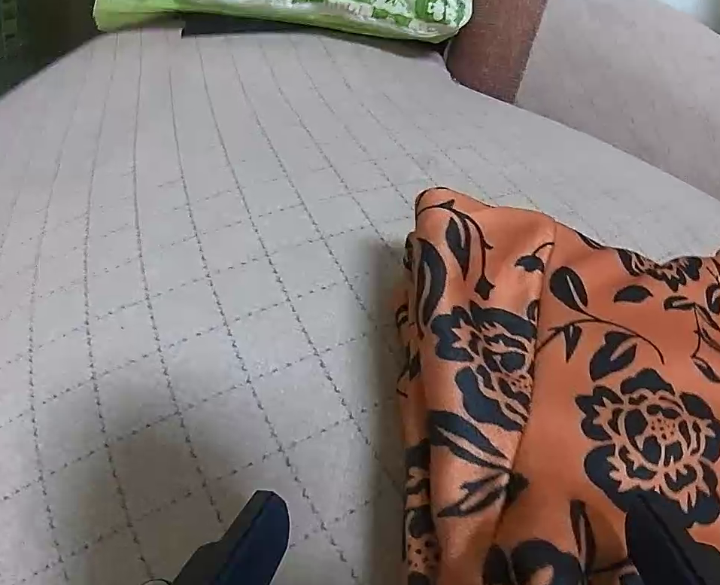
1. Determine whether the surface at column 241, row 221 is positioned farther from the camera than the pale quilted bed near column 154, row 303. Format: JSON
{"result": true}
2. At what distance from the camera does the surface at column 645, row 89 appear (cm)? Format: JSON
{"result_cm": 44}
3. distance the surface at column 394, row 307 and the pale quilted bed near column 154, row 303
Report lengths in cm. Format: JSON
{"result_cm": 13}
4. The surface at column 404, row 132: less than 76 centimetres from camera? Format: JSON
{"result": true}
